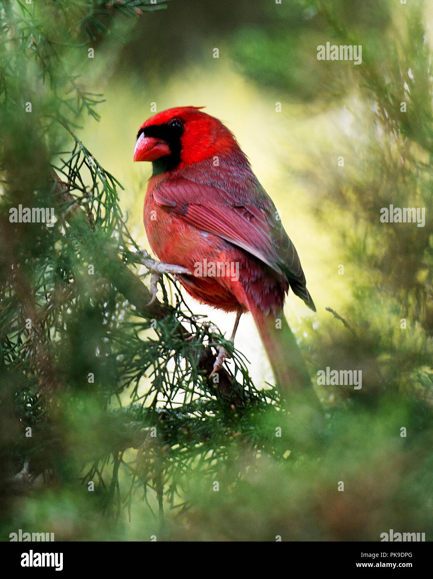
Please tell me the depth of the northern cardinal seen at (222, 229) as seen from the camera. About 50.2 cm
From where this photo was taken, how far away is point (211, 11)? About 57.6 cm
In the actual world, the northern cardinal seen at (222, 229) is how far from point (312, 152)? About 14.6 cm
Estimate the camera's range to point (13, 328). About 35.9 cm
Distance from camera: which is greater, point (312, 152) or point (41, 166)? Point (312, 152)
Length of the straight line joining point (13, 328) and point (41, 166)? About 7.9 cm
